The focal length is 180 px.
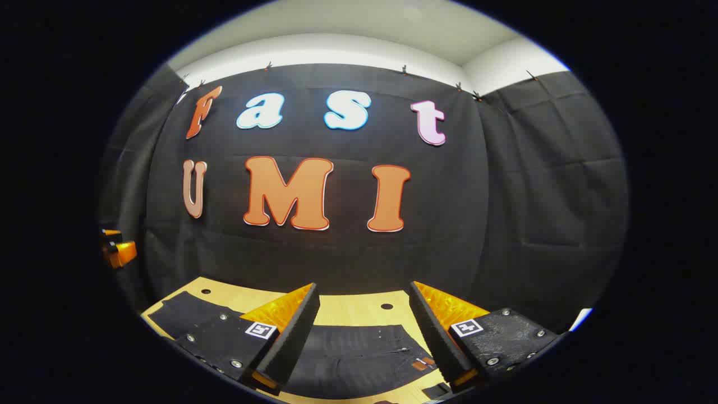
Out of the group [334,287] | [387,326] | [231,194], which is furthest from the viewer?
[334,287]

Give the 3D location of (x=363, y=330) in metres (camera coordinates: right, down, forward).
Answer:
(0.014, 0.485, 0.481)

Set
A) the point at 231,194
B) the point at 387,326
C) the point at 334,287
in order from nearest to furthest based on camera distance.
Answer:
the point at 387,326 → the point at 231,194 → the point at 334,287

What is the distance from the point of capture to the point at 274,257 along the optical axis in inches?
26.35

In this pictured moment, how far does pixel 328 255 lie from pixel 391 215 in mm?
330

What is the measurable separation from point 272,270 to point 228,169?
0.532 metres

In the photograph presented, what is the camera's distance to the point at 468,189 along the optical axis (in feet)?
2.813

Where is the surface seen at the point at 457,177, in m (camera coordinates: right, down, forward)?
(0.524, -0.180, 0.851)

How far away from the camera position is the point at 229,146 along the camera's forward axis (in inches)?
23.46

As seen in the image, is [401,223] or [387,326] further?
[401,223]

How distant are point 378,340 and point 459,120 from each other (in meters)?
1.280

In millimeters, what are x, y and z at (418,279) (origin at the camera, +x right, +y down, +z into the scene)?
(312, 434, 844)

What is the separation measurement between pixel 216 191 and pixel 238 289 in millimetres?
563

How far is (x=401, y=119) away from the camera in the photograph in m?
0.774

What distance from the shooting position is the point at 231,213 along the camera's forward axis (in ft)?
2.025

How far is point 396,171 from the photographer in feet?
2.506

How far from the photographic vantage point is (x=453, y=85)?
0.865 metres

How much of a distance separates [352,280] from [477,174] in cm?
93.6

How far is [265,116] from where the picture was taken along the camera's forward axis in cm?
62.9

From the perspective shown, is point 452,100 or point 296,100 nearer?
point 296,100

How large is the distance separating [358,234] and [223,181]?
64.8cm

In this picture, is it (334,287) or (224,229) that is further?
(334,287)

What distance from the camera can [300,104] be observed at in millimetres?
664
